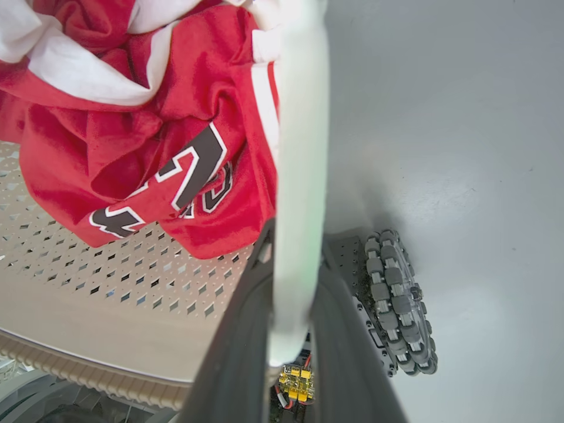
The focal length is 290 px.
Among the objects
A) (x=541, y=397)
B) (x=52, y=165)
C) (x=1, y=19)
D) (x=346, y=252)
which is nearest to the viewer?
(x=1, y=19)

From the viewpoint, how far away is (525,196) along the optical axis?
1.313 ft

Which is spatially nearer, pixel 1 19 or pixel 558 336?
pixel 1 19

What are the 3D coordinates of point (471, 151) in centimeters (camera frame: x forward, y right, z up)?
(39.5, 26.3, 8.3)

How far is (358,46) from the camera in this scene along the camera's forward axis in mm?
372

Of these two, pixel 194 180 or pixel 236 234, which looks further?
pixel 236 234

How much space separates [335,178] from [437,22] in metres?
0.238

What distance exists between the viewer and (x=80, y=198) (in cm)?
19.4

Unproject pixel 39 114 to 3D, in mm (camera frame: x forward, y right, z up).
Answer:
(180, -155, 62)

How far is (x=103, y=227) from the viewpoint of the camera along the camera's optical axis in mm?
196

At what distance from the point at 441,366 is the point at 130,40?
732 millimetres

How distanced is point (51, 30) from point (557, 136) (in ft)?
1.750

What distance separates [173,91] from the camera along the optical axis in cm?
19.3

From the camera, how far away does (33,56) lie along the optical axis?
161 mm

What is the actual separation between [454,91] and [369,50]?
123 millimetres

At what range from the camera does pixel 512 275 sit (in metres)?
0.456

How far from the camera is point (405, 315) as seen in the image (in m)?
0.317

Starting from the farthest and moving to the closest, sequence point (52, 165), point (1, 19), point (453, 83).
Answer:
1. point (453, 83)
2. point (52, 165)
3. point (1, 19)

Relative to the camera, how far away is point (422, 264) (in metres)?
0.489

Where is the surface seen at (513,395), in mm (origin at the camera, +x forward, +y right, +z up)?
(575, 481, -382)

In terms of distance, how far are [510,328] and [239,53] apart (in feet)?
2.042

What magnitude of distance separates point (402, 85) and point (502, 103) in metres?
0.129
